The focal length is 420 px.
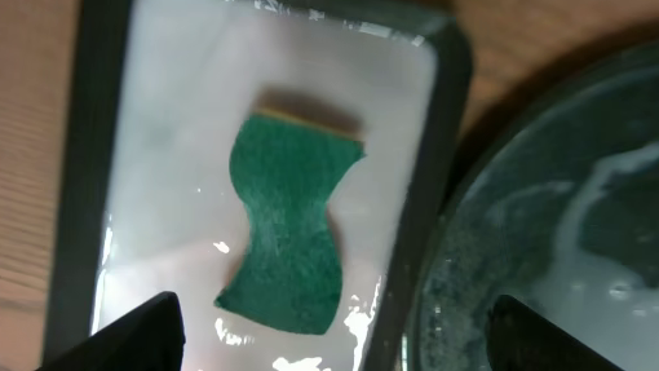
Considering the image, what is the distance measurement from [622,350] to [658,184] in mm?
114

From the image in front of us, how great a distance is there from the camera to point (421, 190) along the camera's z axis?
9.60 inches

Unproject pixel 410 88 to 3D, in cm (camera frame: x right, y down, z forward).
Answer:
(4.6, -5.5, 23.6)

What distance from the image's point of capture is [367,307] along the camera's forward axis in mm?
264

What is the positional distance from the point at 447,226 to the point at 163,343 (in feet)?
0.638

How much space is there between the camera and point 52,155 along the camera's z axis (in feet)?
0.788

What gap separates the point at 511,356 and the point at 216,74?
200mm

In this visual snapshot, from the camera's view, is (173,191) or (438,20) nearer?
(438,20)

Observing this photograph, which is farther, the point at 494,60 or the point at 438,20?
the point at 494,60

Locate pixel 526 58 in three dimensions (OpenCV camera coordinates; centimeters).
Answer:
(11.5, -7.4, 23.9)

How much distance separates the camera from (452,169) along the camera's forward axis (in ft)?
0.826

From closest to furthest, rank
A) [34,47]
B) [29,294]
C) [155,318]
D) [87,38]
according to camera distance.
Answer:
[155,318] → [87,38] → [34,47] → [29,294]

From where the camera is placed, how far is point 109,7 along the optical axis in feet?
0.664

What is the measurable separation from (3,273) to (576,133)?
1.158 ft

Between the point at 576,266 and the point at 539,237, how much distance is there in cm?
3.4

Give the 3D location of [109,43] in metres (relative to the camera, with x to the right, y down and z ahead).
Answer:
(-0.111, -0.071, 0.208)

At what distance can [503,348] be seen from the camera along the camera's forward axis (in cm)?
8.9

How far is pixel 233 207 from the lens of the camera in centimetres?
24.7

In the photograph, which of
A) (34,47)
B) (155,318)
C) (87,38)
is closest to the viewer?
(155,318)

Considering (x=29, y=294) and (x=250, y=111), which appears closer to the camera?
(x=250, y=111)

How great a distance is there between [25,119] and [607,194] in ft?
1.138

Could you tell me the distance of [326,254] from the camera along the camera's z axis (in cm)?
23.2

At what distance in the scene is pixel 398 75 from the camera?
0.234 metres
